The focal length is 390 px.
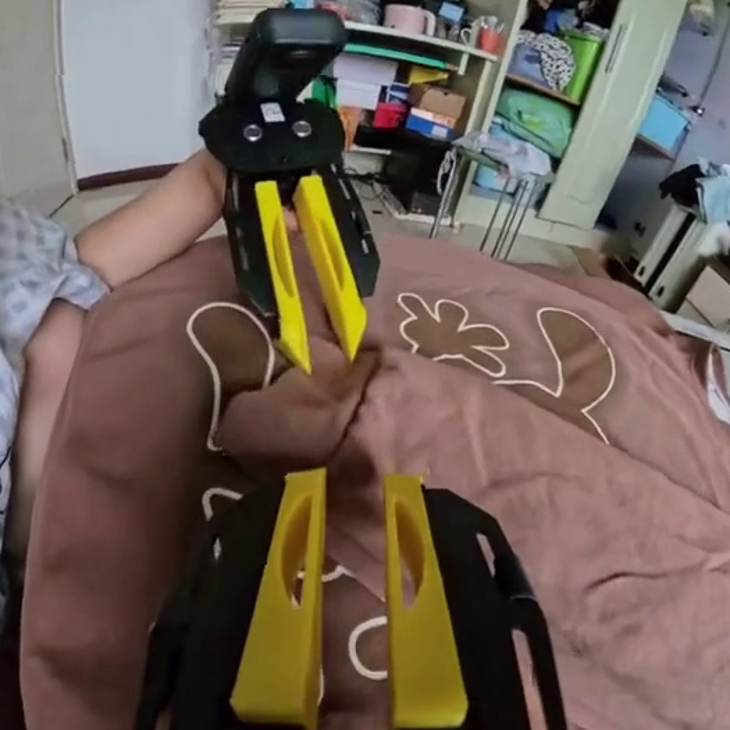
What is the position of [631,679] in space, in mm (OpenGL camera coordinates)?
(153, -157, -138)

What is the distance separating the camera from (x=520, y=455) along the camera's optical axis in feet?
0.788

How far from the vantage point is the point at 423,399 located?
0.258 meters

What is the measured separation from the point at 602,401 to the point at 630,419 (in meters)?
0.031

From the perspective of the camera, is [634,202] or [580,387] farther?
[634,202]

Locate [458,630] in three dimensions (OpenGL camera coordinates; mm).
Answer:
(18, -49, -61)

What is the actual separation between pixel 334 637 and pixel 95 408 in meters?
0.203

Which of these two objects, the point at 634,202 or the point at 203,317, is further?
the point at 634,202

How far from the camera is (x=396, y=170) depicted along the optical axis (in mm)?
2237

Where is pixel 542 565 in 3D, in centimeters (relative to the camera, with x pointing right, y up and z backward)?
(10.0, -10.3, -18.2)

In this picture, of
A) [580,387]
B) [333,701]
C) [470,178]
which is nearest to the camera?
[333,701]

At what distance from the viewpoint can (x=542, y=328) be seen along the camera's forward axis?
40.2cm

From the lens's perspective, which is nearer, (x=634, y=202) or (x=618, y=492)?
(x=618, y=492)

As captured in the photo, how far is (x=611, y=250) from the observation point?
96.50 inches

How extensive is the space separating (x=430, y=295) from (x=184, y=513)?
0.304 metres

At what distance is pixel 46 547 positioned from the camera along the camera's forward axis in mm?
152

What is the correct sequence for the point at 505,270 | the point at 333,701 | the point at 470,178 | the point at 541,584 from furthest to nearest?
the point at 470,178
the point at 505,270
the point at 541,584
the point at 333,701

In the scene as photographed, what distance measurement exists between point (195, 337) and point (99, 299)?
128 mm

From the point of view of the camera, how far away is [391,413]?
0.790 ft

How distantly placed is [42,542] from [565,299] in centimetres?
56.3

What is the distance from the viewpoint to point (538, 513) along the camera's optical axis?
0.208 m

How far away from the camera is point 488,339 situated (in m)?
0.361

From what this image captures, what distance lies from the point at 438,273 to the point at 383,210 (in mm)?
1863
